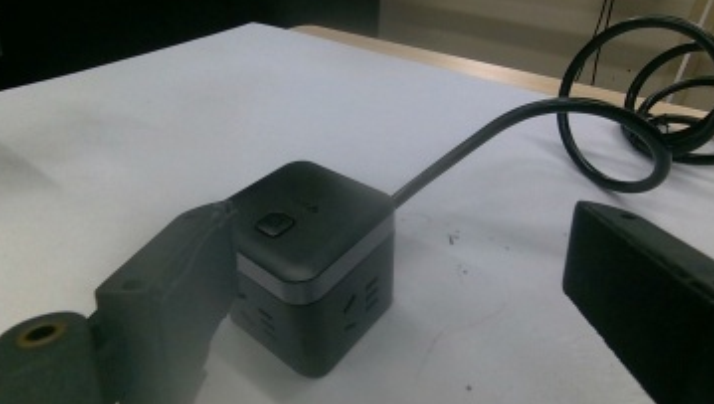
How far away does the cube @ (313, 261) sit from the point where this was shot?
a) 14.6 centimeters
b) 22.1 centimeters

a

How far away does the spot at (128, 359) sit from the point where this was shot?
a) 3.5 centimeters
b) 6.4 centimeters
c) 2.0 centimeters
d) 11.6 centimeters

b

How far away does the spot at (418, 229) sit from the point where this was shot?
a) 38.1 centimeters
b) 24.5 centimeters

b

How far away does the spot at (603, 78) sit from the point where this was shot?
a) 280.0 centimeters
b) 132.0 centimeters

b

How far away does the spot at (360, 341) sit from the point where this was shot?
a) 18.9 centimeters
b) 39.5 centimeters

a

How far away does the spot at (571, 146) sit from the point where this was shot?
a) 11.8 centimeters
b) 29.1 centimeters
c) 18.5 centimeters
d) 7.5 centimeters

b

